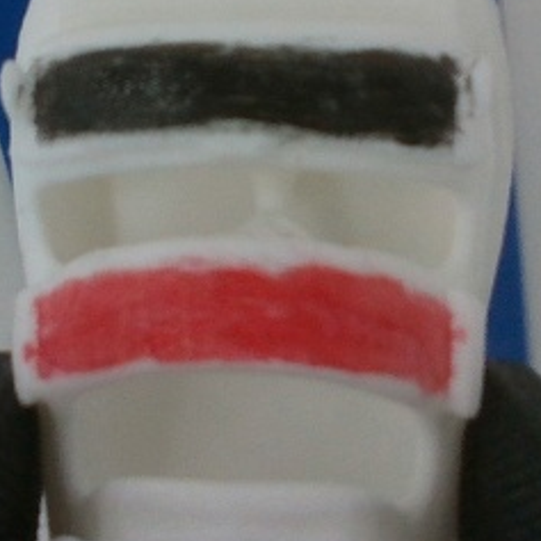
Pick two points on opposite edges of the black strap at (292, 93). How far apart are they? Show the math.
Actual span ≈ 4.0 cm
Edge pixels: (35, 89), (457, 97)
Span in pixels = sqrt((457 - 35)^2 + (97 - 89)^2) = 422 px
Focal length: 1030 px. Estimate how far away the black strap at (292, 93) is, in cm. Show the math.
Distance from the camera = focal length * actual span / span in pixels = 1030 * 4.0 / 422 = 9.8 cm
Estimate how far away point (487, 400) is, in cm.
10.7
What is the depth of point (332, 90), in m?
0.10
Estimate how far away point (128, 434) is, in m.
0.09
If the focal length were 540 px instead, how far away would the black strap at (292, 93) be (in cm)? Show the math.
Distance from the camera = focal length * actual span / span in pixels = 540 * 4.0 / 422 = 5.1 cm
